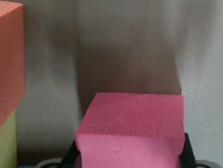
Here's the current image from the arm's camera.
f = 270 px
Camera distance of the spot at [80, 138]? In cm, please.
Approximately 13.8 centimetres
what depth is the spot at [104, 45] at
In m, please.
Approximately 0.173 metres
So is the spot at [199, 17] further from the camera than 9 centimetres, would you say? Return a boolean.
True
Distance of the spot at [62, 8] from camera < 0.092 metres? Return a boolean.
False
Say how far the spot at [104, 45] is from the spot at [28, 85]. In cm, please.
Approximately 5.9 centimetres
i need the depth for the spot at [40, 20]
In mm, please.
Approximately 169 millimetres
